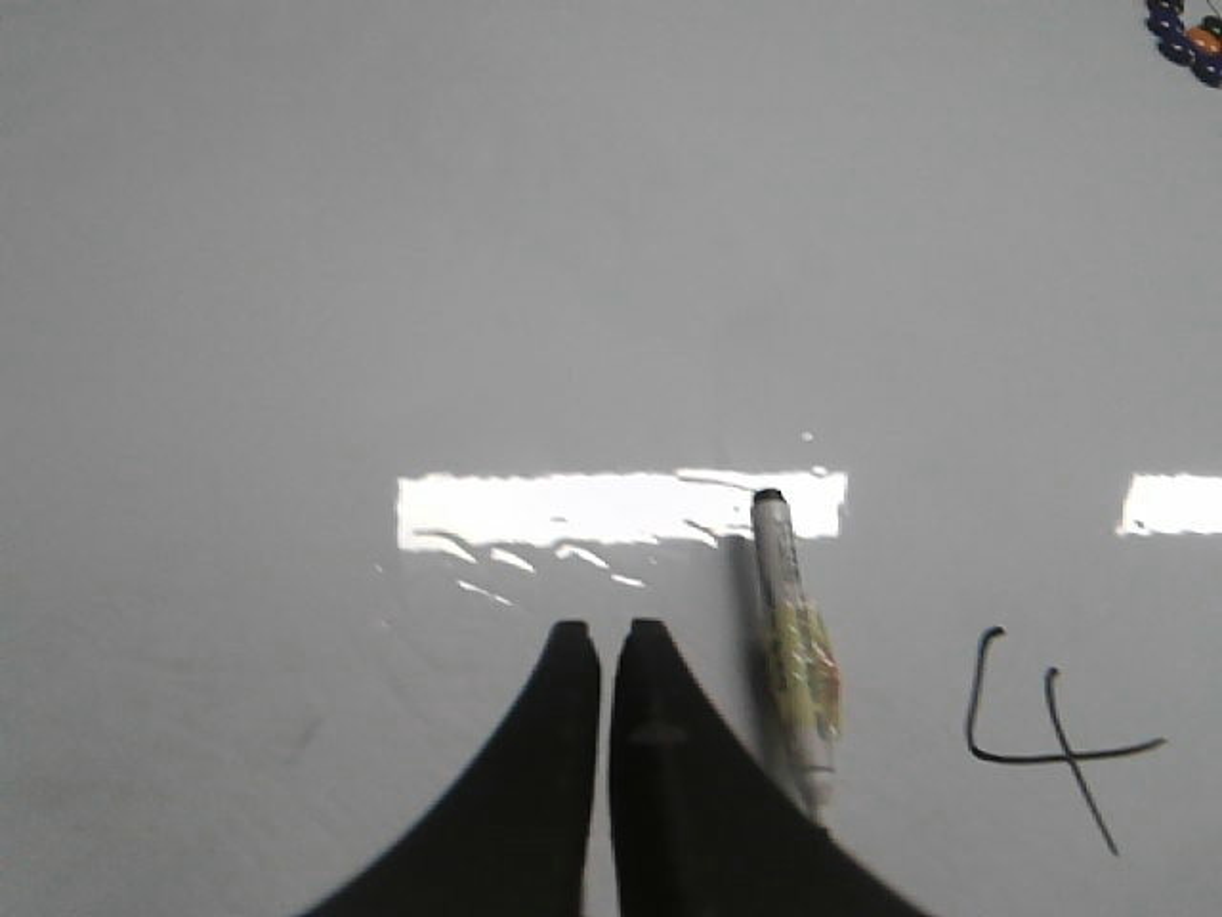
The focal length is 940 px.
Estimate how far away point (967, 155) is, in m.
0.55
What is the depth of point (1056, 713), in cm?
38.1
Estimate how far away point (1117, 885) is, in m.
0.35
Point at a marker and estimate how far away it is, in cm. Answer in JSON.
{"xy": [804, 677], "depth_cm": 34.9}
